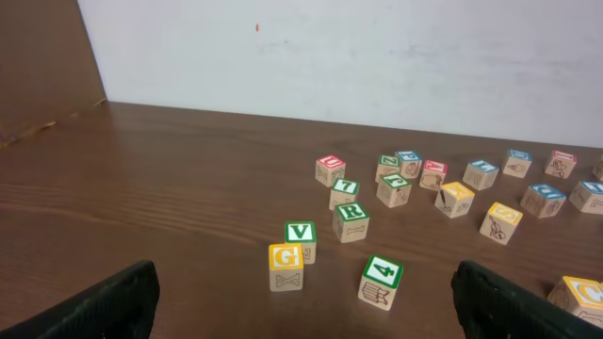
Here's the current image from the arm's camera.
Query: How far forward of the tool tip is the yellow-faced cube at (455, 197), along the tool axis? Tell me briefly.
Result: Roughly 0.243 meters ahead of the tips.
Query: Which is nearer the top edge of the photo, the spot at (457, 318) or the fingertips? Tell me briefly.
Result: The fingertips are nearer the top of the photo than the spot at (457, 318).
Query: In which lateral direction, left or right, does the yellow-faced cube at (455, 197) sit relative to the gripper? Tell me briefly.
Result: Confirmed: right.
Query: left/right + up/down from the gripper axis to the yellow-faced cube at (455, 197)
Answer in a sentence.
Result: You'd move 0.182 meters to the right and 0.118 meters down.
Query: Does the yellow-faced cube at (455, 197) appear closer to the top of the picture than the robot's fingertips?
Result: Yes.
